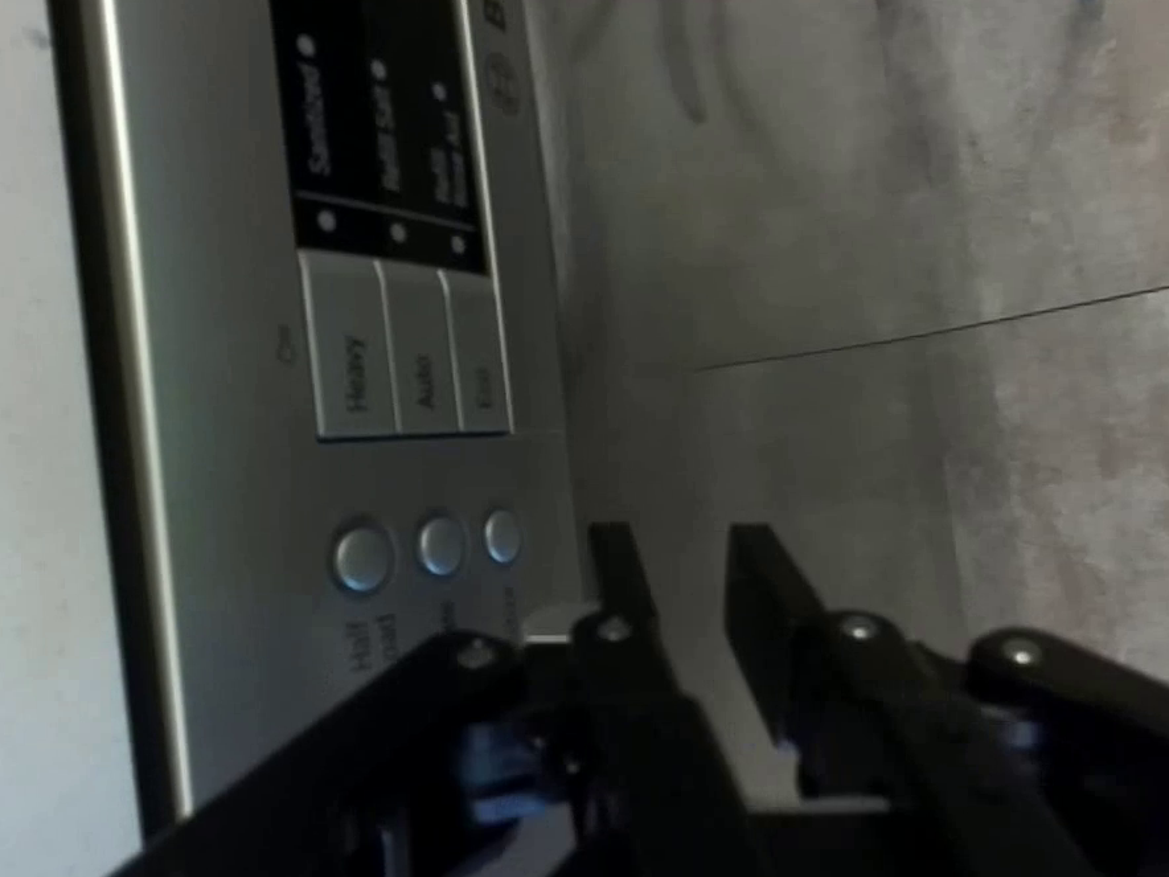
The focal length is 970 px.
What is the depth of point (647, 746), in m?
0.10
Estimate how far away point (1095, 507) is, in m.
0.79
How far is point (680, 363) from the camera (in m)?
0.96
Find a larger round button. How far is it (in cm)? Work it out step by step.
Position in the image: (364, 545)
Endpoints: (362, 527), (362, 593)
Size in the image = 593 - 527 = 66 px
True size ≈ 1.0 cm
Distance = focal length × true size / size in the image = 970 × 1.0 / 66 = 14.7 cm
